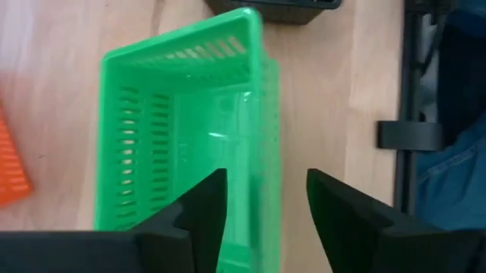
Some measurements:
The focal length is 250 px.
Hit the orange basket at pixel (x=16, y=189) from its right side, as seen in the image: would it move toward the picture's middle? no
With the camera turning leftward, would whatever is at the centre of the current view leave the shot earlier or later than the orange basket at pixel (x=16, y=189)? earlier
